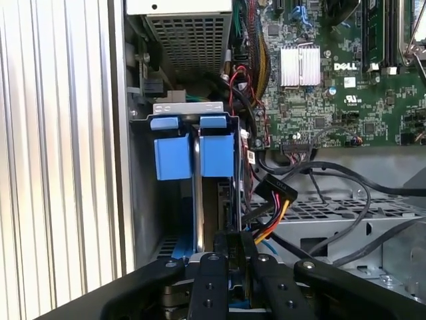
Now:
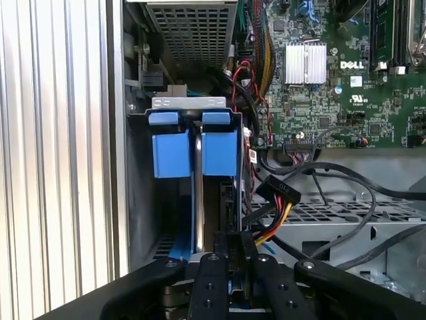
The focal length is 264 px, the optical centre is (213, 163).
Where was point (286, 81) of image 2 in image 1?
[282, 84]
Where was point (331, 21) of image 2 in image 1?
[324, 25]
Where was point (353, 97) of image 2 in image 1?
[347, 97]
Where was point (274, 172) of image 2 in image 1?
[272, 172]
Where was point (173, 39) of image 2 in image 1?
[172, 46]
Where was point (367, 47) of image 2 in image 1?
[359, 49]
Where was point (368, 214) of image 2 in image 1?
[363, 210]
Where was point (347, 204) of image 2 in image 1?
[344, 201]
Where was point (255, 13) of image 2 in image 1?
[249, 19]
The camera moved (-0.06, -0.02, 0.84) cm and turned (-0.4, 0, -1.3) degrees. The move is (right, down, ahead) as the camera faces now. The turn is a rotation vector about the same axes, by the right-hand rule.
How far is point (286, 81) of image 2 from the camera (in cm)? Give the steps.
Match in image 1: (282, 84)
Lens distortion: small
Without the rotation = (282, 84) rotated by (0.4, 0, 1.3) degrees = (284, 84)
Parallax in y = 84 - 81 = 3 px, too small to triangulate
Depth ≈ 28.4 cm
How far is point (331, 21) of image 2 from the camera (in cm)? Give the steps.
Match in image 1: (324, 25)
Lens distortion: small
Without the rotation = (324, 25) rotated by (0.4, 0, 1.3) degrees = (328, 25)
Parallax in y = 25 - 21 = 4 px, too small to triangulate
Depth ≈ 28.4 cm
